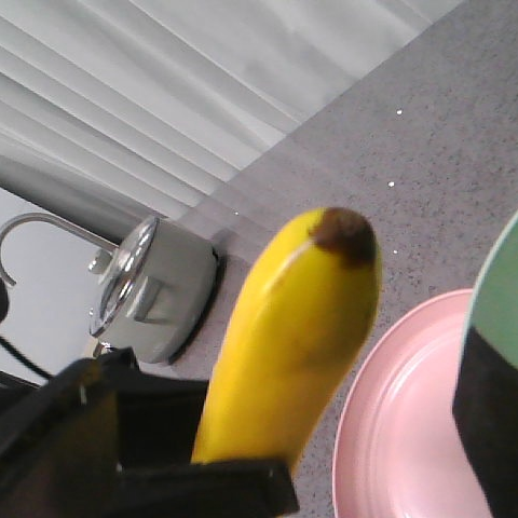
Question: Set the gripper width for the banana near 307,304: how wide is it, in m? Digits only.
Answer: 0.032

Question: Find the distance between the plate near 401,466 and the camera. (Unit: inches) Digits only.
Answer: 14.7

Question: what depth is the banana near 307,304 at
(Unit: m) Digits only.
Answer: 0.114

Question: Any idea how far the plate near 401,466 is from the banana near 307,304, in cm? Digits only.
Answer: 30.6

